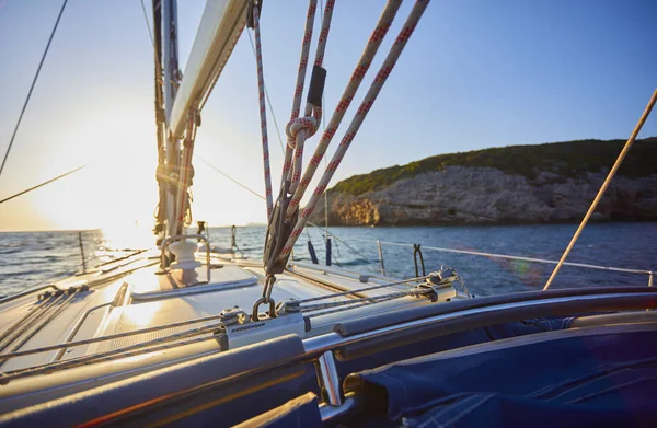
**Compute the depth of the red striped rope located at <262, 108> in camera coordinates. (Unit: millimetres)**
995 millimeters.

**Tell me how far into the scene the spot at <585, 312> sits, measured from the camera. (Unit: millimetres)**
828 millimeters.

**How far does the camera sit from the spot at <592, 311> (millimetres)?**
830 millimeters.

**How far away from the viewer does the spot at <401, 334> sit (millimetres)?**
729 millimeters.

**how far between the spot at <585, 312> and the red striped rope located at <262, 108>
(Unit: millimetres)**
966 millimeters.

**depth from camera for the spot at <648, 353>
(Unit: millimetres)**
735 millimeters.

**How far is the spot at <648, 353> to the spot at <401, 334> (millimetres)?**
519 millimeters.

